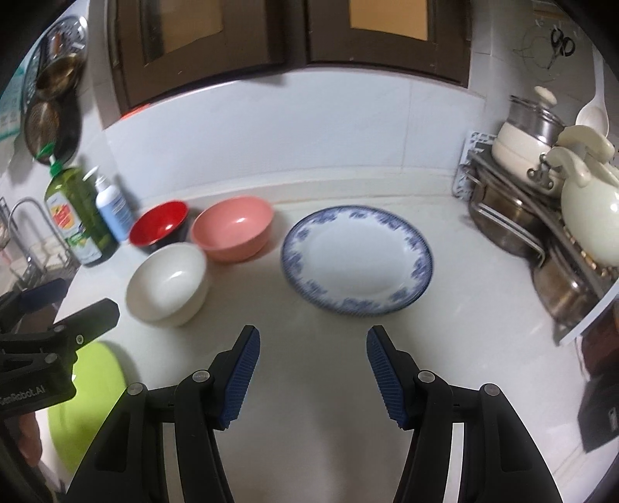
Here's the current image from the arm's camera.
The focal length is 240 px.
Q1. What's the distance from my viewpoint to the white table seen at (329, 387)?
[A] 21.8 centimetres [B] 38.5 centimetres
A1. [A]

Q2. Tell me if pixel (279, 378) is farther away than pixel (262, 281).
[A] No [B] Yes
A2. [A]

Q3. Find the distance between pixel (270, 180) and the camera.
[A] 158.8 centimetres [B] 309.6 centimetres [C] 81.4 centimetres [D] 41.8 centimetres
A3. [D]

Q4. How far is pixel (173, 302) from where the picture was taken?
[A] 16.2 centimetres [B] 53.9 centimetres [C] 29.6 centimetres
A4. [C]

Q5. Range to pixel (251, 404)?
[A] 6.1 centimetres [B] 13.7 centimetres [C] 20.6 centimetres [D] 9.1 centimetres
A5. [C]

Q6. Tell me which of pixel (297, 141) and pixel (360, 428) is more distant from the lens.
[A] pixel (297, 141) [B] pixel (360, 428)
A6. [A]

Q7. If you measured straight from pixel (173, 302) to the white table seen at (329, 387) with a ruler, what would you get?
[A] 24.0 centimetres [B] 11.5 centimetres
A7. [A]

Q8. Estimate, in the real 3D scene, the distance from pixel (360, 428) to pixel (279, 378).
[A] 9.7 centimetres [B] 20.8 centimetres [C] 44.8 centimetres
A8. [A]

